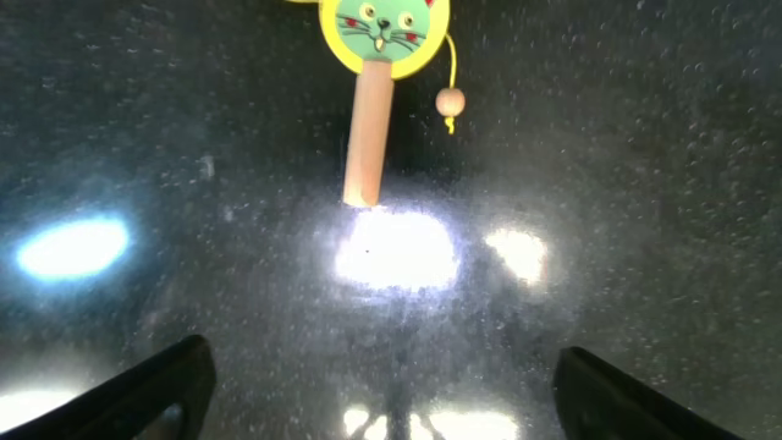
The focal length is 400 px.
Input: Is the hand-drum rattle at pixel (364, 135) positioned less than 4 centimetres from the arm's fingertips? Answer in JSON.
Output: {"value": false}
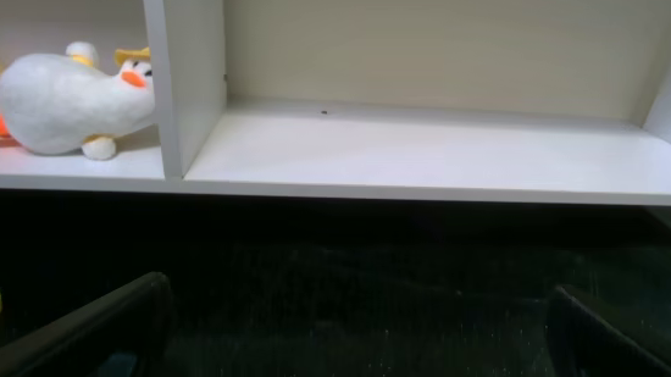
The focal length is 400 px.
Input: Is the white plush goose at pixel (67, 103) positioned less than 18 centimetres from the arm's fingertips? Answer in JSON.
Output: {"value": false}
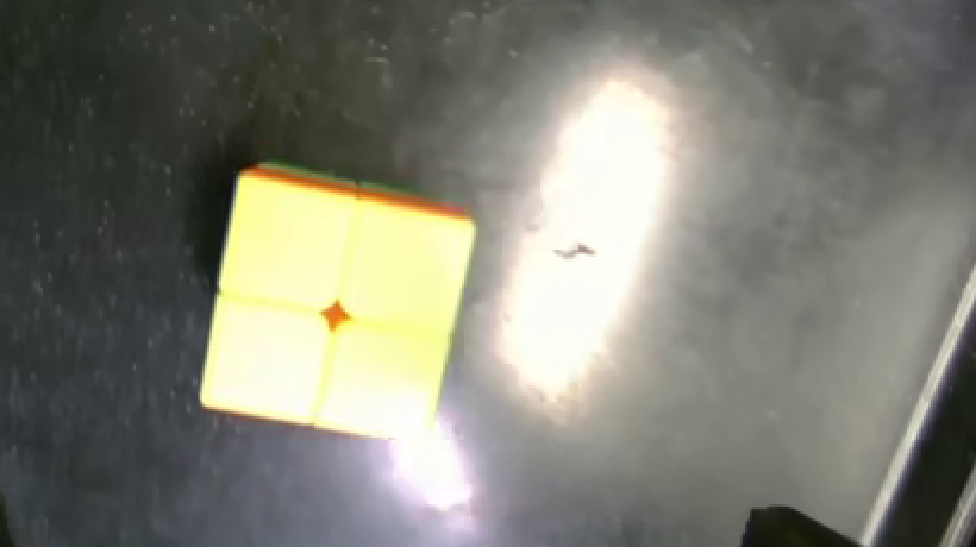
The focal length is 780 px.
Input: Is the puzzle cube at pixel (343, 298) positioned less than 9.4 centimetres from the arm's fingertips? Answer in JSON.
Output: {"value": true}
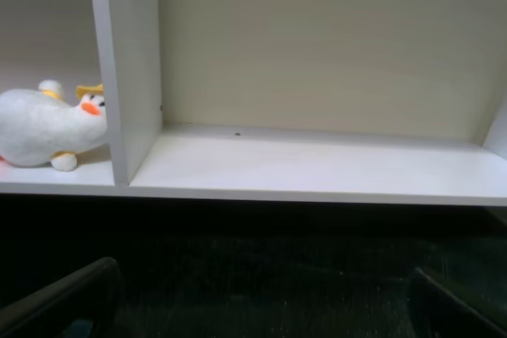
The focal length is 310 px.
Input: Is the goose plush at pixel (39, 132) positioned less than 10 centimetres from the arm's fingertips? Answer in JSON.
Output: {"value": false}
